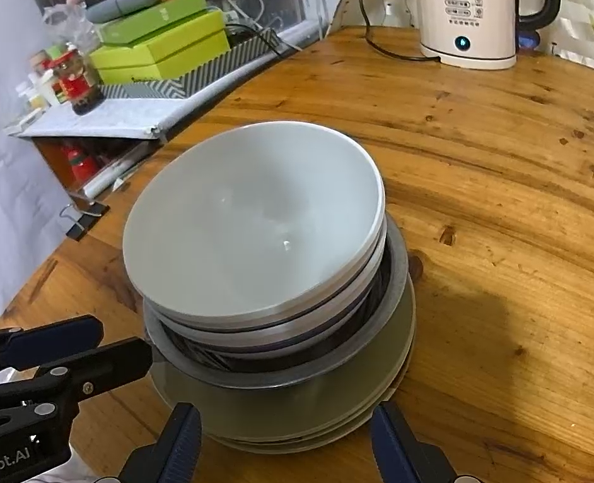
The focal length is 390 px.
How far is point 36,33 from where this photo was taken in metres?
0.810

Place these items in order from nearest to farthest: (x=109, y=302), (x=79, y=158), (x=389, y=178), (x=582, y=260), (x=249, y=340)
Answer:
(x=249, y=340), (x=582, y=260), (x=109, y=302), (x=389, y=178), (x=79, y=158)

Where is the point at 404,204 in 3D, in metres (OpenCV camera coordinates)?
(0.081, -0.030, 0.286)

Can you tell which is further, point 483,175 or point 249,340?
point 483,175

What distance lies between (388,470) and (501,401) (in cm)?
11.6

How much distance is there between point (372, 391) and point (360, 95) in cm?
36.1

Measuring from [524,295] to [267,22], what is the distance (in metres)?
0.707

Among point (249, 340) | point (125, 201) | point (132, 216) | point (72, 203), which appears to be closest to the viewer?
point (249, 340)

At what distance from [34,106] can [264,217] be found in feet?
3.316

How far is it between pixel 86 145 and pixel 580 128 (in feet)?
3.629

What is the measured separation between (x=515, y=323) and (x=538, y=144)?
21.2 cm

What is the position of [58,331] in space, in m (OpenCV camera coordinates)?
(-0.120, 0.041, 0.165)

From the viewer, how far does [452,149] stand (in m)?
0.325

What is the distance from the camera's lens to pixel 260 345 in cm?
13.4

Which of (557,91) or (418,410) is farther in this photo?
(557,91)

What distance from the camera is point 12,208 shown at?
93.5cm

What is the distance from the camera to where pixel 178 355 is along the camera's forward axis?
15.5cm

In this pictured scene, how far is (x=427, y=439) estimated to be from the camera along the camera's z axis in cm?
16.6

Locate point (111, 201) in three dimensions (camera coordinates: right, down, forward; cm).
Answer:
(-19.9, -4.9, 38.6)

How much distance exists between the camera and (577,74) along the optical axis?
0.437 m

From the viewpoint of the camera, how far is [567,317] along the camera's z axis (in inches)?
7.62

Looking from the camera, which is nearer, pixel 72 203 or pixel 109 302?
pixel 109 302

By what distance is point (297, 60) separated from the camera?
56.3cm
